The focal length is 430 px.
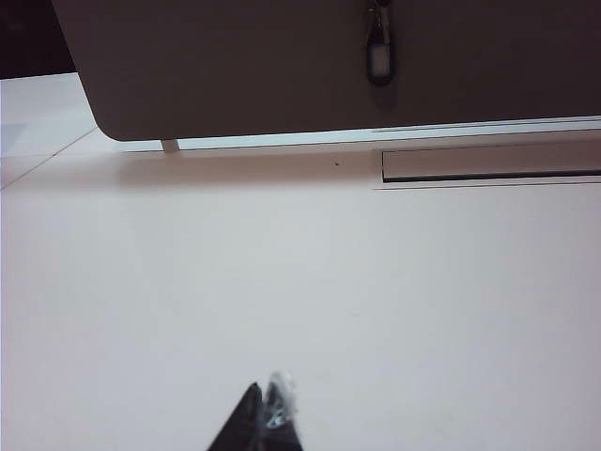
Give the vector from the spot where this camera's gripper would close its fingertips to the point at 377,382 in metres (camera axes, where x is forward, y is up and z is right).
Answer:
(0.168, -0.061, 0.053)

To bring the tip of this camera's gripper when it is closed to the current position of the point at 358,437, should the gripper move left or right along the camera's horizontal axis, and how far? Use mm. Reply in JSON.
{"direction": "right", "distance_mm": 38}

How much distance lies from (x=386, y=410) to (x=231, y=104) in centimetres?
45.9

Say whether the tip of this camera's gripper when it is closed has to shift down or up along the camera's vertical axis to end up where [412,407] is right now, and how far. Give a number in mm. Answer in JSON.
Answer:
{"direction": "down", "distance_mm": 69}

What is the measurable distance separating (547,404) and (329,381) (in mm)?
124

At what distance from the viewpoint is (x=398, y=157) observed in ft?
1.804

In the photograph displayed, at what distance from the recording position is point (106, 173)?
602mm

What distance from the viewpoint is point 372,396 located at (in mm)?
257

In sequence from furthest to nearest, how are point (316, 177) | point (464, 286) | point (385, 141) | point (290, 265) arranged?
point (385, 141), point (316, 177), point (290, 265), point (464, 286)

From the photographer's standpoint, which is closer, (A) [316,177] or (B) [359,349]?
(B) [359,349]

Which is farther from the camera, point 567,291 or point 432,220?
point 432,220

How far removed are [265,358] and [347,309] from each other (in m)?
0.072

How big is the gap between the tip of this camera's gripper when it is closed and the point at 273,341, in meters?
0.211

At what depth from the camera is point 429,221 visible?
41.4 cm

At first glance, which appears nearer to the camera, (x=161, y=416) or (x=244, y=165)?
(x=161, y=416)

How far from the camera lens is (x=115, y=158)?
0.651 meters

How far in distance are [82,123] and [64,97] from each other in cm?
30.2

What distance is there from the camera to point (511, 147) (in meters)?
0.537

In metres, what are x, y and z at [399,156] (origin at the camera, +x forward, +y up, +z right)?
(0.552, 0.087, 0.121)

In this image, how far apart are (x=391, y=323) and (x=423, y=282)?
0.054 metres

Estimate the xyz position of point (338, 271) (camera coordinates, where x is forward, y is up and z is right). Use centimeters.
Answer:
(36.2, -4.0, 2.8)

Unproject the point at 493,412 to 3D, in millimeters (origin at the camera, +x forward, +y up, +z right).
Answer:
(241, -105, 105)

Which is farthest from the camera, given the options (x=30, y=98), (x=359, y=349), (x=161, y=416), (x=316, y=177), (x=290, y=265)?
(x=30, y=98)

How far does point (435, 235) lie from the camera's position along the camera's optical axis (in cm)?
39.3

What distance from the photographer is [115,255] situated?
16.45 inches

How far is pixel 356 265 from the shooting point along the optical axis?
366mm

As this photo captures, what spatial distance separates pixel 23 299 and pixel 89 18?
375mm
